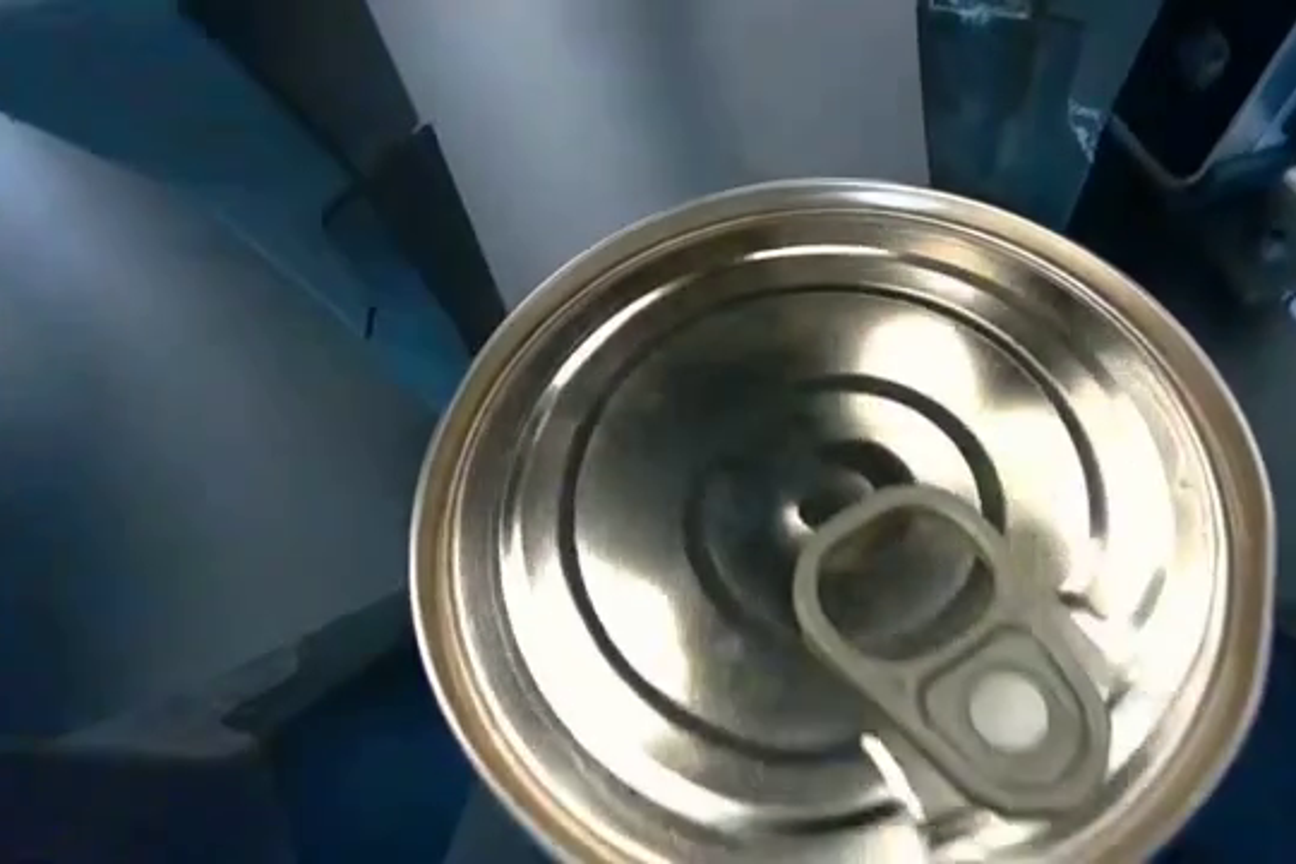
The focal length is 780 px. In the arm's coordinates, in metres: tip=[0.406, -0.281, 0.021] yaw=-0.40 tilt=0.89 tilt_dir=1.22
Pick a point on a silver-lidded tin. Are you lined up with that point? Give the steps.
Silver-lidded tin: at (831, 351)
Where the gripper would land, going straight down: (822, 574)
Gap right in the picture ≈ 0.001 m
Gap up in the picture ≈ 0.013 m
Picture right, in the arm's axes = (cos(yaw), sin(yaw)) = (cos(-0.40), sin(-0.40)) = (0.921, -0.389)
Picture up, in the arm's axes = (-sin(yaw), cos(yaw)) = (0.389, 0.921)
Move = gap right * picture right + gap up * picture up = 0.001 * (0.921, -0.389) + 0.013 * (0.389, 0.921) = (0.006, 0.012) m
Target = tip + move = (0.406, -0.281) + (0.006, 0.012) = (0.412, -0.269) m
Length of the move = sqrt(0.006^2 + 0.012^2) = 0.013 m
Lined up (within 0.02 m)? 0.013 < 0.02, so yes
